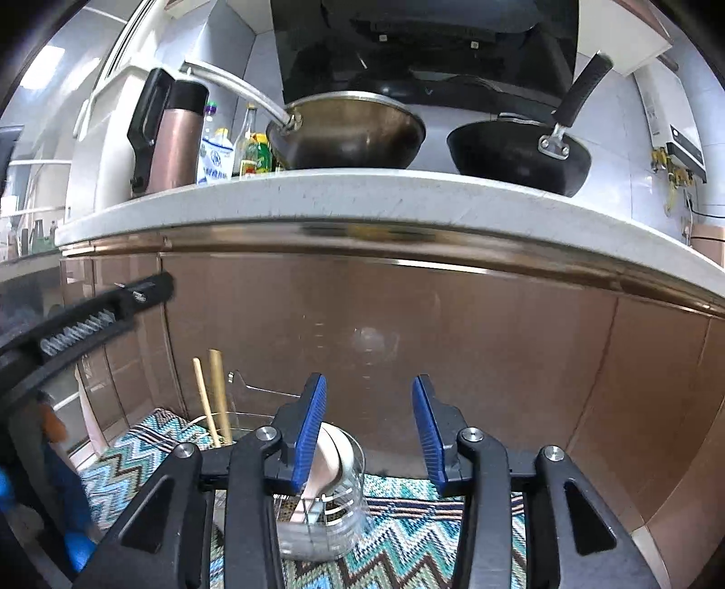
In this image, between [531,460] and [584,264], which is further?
[584,264]

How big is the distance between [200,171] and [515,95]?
848 millimetres

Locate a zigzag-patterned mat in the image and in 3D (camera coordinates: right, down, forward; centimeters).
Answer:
(408,534), at (4.1, 23.3, 21.7)

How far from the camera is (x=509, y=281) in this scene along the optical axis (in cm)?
23.3

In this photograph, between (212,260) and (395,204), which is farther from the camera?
(212,260)

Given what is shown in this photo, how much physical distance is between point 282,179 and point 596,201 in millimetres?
962

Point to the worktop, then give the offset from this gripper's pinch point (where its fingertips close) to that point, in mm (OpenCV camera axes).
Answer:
(385, 194), offset (14, -135, 97)

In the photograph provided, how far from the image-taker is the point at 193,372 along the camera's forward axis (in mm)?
327

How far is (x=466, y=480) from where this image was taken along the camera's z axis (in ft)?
0.210

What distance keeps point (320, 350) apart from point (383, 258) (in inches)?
4.46

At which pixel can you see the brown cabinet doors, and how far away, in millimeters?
(453,344), 257 millimeters

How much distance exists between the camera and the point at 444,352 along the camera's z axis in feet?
0.856

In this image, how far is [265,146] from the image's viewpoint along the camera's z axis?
0.633 m

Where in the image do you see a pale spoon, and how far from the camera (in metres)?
[324,461], 0.159 metres

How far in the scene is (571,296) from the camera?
0.739 ft

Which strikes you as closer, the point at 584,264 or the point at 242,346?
the point at 584,264

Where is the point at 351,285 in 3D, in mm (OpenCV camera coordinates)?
(-16, -22, 257)

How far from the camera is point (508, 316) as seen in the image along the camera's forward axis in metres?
0.242

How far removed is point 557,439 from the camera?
0.885 ft

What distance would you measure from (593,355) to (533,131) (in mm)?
349

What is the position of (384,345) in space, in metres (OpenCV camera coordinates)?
(0.016, 0.035, 0.268)
